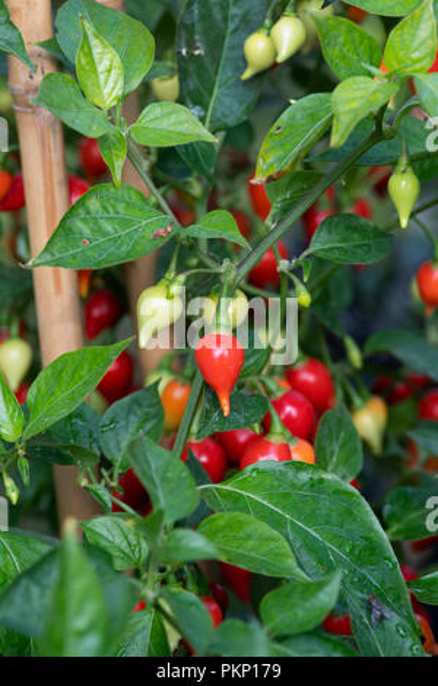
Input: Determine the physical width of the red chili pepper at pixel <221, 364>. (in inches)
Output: 0.5
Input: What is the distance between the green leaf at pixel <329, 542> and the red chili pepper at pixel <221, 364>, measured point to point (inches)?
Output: 2.4
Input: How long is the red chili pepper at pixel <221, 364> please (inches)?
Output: 1.0
